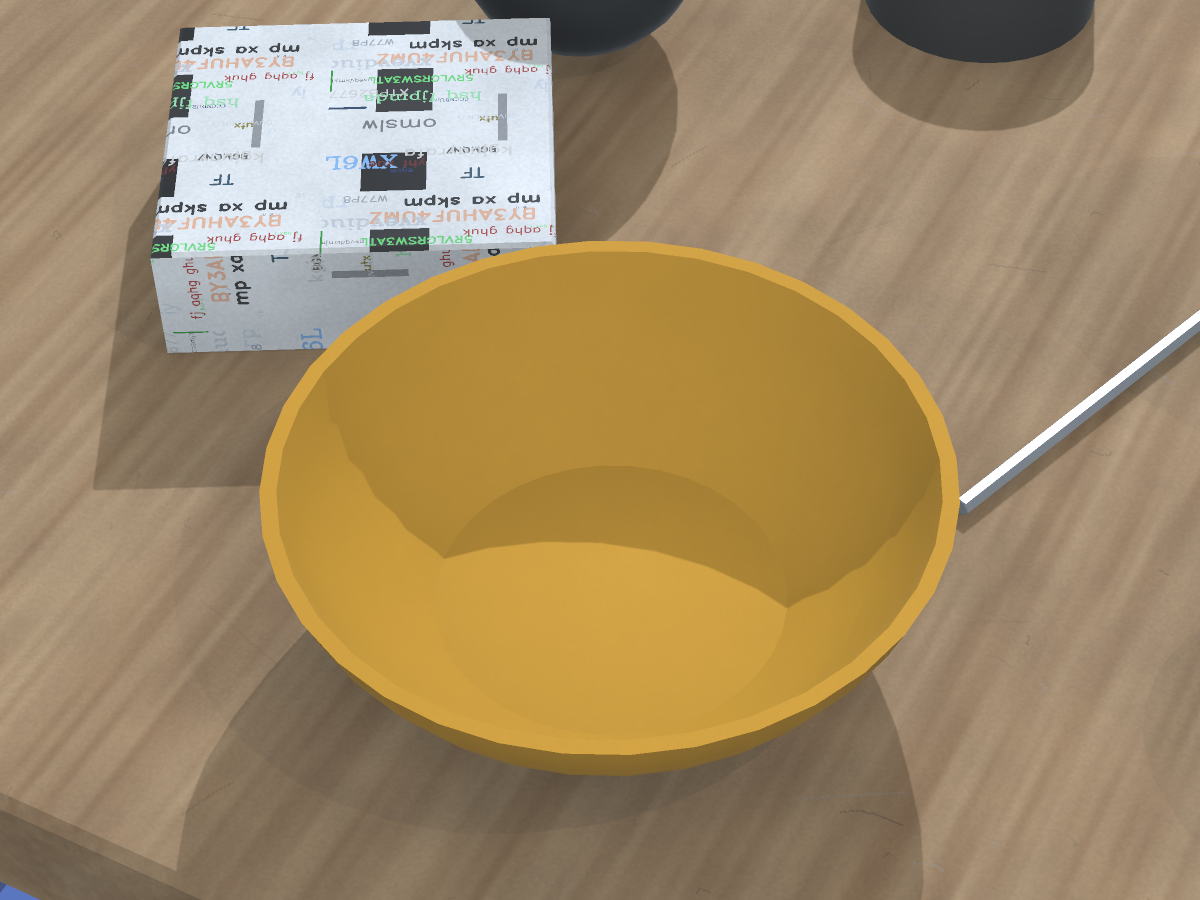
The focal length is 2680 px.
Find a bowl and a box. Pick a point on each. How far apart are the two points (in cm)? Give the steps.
Bowl: at (609, 505), depth ≈ 51.3 cm
Box: at (344, 171), depth ≈ 54.5 cm
Gap across the image ≈ 8.6 cm
Depth gap = 54.5 - 51.3 = 3.2 cm
Total distance = sqrt(gap across the image^2 + depth gap^2) = sqrt(8.6^2 + 3.2^2) = 9.2 cm
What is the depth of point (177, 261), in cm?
53.0
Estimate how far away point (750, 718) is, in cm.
43.6
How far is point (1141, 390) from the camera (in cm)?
53.8
